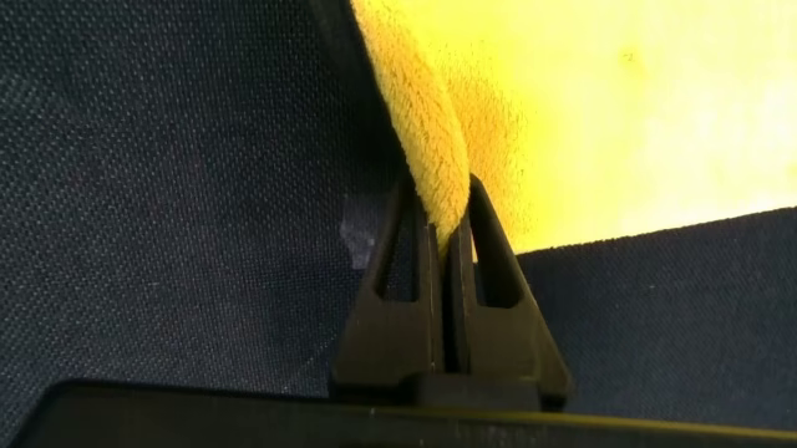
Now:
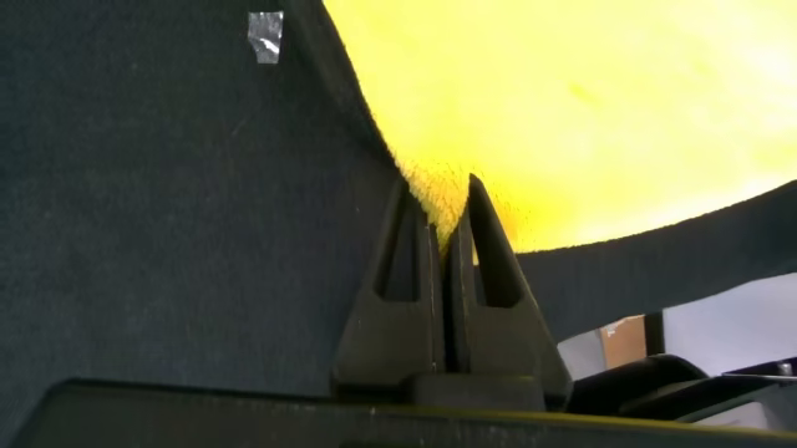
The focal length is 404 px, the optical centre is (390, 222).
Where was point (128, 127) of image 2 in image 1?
[153, 371]
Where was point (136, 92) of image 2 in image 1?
[165, 319]
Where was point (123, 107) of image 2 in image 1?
[144, 343]
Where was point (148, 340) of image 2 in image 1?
out of view
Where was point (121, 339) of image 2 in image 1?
out of view
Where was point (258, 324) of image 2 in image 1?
out of view
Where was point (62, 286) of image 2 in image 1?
out of view
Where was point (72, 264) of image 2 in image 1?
out of view
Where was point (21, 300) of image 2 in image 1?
out of view
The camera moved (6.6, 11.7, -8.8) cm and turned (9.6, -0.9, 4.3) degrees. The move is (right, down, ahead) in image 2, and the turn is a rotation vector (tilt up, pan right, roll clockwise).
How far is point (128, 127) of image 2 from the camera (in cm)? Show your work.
In image 1: (153, 371)
Lens distortion: small
With the camera's turn undone = (153, 371) rotated by (-9.6, 0.9, -4.3) degrees = (157, 471)
Disparity in y = 471 - 127 = 344 px
Pixels from centre = 471 - 222 = 249 px
Depth = (focal length × move down - pixels from centre × move ahead) / disparity = (404 × 11.7 - 249 × (-8.8)) / 344 = (4726.8 - (-2191.2)) / 344 = 6918 / 344 = 20.1 cm
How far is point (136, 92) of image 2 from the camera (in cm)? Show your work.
In image 1: (165, 319)
Lens distortion: small
With the camera's turn undone = (165, 319) rotated by (-9.6, 0.9, -4.3) degrees = (171, 411)
Disparity in y = 411 - 92 = 319 px
Pixels from centre = 411 - 222 = 189 px
Depth = (focal length × move down - pixels from centre × move ahead) / disparity = (404 × 11.7 - 189 × (-8.8)) / 319 = (4726.8 - (-1663.2)) / 319 = 6390 / 319 = 20.0 cm
